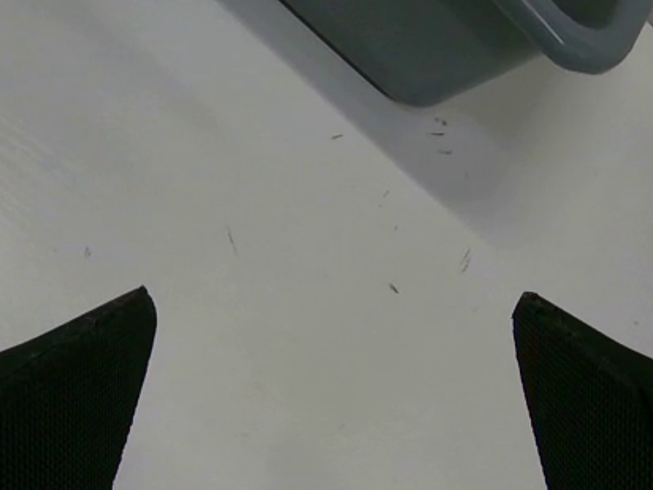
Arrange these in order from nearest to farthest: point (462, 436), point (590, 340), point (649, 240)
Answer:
1. point (590, 340)
2. point (462, 436)
3. point (649, 240)

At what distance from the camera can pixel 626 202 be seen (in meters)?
0.502

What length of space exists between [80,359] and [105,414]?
0.054 feet

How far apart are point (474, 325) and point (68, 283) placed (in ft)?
0.786

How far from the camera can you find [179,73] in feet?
1.110

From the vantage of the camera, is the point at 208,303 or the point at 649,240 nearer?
the point at 208,303

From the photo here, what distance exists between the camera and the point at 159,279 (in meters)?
0.309

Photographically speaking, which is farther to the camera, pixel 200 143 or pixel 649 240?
pixel 649 240

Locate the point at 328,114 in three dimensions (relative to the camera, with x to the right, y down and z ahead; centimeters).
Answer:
(0.2, -7.9, 37.9)

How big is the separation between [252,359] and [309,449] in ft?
0.183

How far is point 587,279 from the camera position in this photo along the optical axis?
17.97 inches

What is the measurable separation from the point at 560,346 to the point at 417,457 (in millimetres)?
262

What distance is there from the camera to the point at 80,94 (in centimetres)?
31.0

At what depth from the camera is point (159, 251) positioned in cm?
31.2

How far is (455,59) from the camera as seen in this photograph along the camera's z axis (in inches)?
13.26

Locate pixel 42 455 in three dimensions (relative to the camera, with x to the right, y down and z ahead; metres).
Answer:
(-0.044, 0.033, 0.100)

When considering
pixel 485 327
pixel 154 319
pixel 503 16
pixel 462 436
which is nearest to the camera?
pixel 154 319

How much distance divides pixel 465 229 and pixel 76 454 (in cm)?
33.2

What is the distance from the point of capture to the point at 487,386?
0.390 meters

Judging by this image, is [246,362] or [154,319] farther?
[246,362]

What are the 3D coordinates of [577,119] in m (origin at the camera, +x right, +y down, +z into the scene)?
(0.205, -0.102, 0.496)

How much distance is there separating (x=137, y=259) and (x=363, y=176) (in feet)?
0.475

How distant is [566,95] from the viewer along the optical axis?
0.496m
